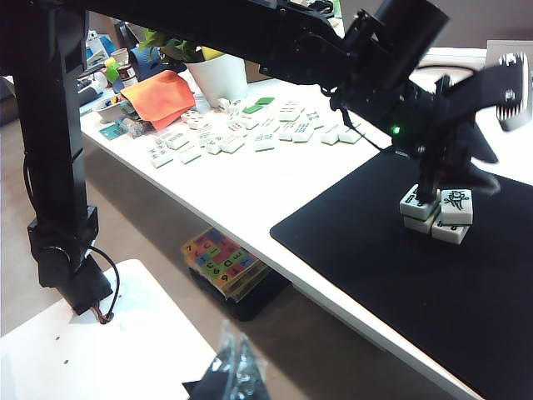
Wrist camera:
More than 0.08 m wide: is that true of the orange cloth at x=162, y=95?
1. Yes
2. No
1.
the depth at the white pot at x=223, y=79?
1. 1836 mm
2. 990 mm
2.
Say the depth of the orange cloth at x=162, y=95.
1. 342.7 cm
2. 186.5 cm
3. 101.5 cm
3.
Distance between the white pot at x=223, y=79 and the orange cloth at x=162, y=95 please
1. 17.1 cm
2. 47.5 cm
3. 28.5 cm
1.
